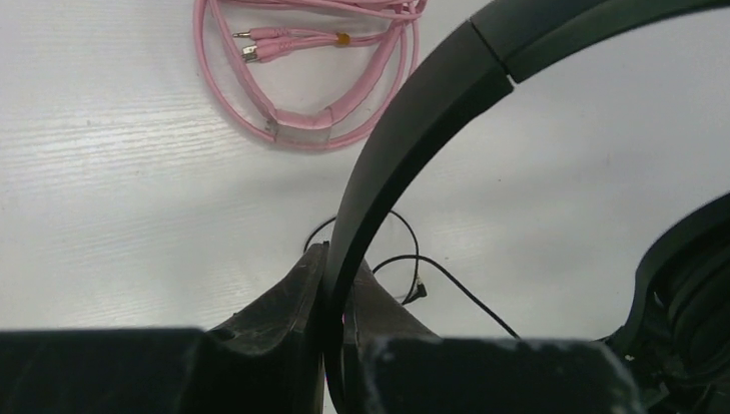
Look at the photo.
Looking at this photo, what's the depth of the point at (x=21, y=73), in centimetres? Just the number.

30.7

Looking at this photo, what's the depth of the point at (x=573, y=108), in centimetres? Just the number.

49.1

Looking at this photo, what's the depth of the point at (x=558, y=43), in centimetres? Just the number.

6.5

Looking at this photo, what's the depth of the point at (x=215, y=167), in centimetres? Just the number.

36.1

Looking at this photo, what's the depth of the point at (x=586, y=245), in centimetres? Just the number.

51.5

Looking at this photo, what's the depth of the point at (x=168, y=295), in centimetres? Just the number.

35.5

